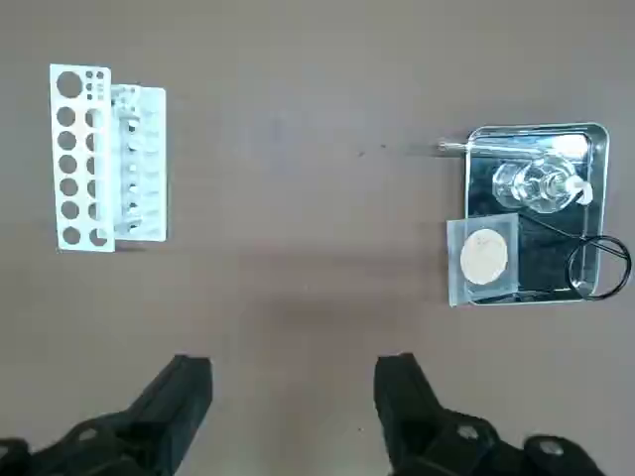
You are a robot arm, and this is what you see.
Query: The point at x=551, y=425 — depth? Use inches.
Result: 25.1 inches
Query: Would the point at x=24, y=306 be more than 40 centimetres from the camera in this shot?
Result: yes
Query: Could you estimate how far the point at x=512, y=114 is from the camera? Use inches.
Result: 21.9 inches
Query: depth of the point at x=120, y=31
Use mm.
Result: 531 millimetres
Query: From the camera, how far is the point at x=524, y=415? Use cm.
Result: 63.4 centimetres
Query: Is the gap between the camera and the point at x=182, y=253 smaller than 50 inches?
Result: yes
